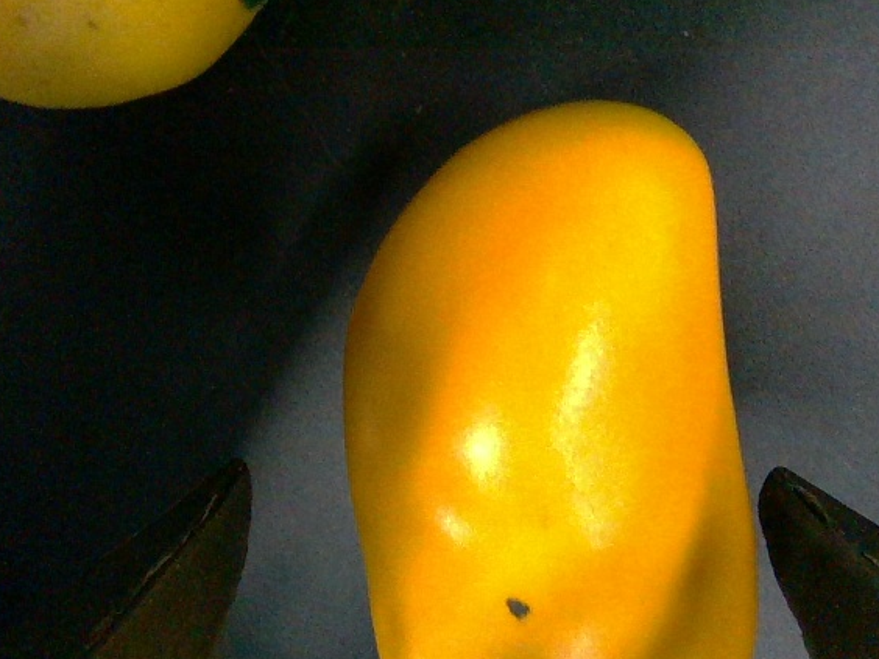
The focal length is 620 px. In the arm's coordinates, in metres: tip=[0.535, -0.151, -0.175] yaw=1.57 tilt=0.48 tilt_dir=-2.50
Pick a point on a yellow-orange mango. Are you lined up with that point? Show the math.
Yellow-orange mango: at (554, 419)
Where the gripper would land: (502, 486)
Error right in the picture ≈ 0.010 m
Error up in the picture ≈ 0.018 m
Picture right, in the arm's axes = (cos(yaw), sin(yaw)) = (cos(1.57), sin(1.57)) = (0.001, 1.000)
Picture up, in the arm's axes = (-sin(yaw), cos(yaw)) = (-1.000, 0.001)
Move = error right * picture right + error up * picture up = 0.010 * (0.001, 1.000) + 0.018 * (-1.000, 0.001) = (-0.018, 0.010) m
Goal = tip + move = (0.535, -0.151) + (-0.018, 0.010) = (0.517, -0.141) m
Length of the move = sqrt((-0.018)^2 + 0.010^2) = 0.021 m
Lined up (within 0.02 m)? 0.021 >= 0.02, so no
